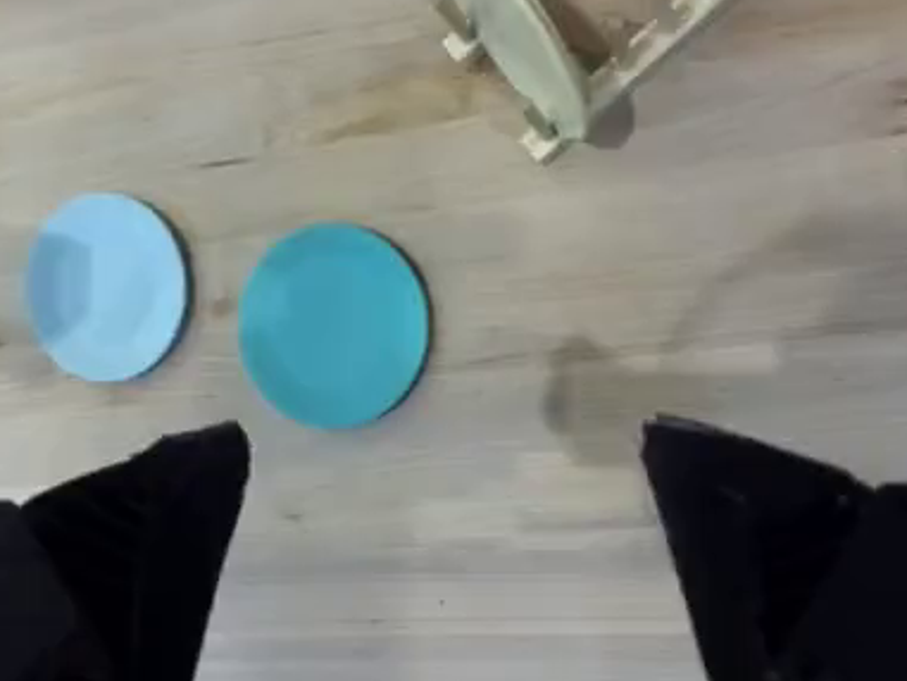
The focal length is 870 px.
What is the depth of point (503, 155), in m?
0.46
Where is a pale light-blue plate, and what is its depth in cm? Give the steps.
Location: (108, 275)
Opposite edges: (108, 194), (108, 379)
Apparent size = 379 − 194 = 185 px
Real size ≈ 11.4 cm
Distance = focal length × real size ÷ apparent size = 870 × 11.4 ÷ 185 = 53.6 cm
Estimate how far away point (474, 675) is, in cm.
48.5
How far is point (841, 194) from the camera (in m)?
0.42
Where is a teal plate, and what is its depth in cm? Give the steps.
Location: (336, 298)
Opposite edges: (335, 225), (335, 427)
Apparent size = 427 − 225 = 202 px
Real size ≈ 11.4 cm
Distance = focal length × real size ÷ apparent size = 870 × 11.4 ÷ 202 = 49.1 cm
